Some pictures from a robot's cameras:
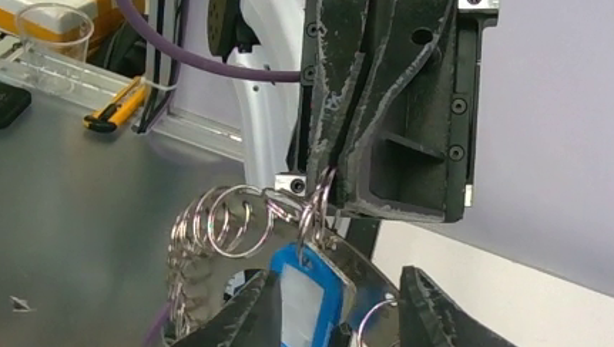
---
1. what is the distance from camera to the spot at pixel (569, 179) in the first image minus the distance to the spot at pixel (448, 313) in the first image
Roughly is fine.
Roughly 64 cm farther from the camera.
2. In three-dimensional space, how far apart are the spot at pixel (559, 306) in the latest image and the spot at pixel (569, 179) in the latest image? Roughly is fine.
Roughly 16 cm in a straight line.
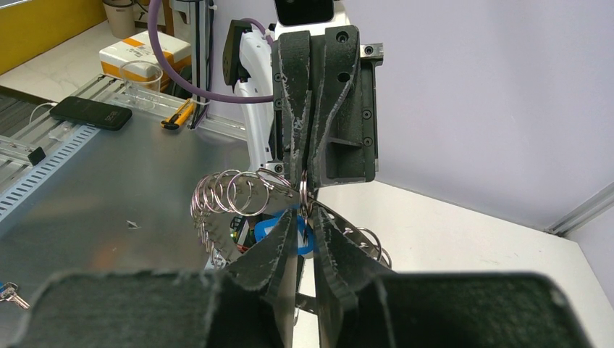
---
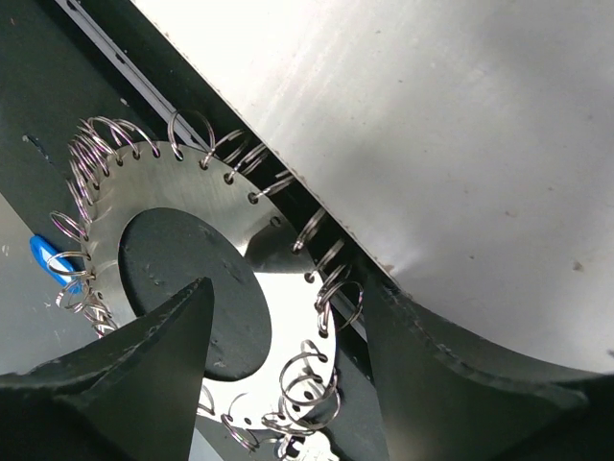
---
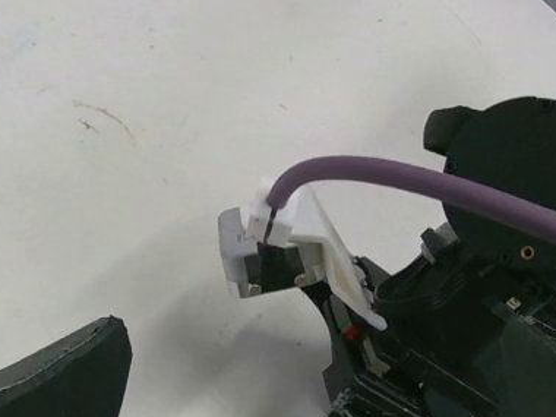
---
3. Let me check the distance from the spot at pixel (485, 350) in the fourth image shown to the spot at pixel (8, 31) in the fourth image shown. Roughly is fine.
roughly 36 cm
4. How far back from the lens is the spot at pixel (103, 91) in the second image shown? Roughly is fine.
It's roughly 76 cm from the lens.
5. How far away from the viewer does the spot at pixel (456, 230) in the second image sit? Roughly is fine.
That's 73 cm.
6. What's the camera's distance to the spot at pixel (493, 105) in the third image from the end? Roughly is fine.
The depth is 65 cm.
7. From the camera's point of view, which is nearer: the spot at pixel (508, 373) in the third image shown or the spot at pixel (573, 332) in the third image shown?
The spot at pixel (508, 373) in the third image shown sits closer.
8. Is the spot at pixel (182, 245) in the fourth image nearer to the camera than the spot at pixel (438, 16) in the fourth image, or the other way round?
The spot at pixel (182, 245) in the fourth image is nearer the lens.
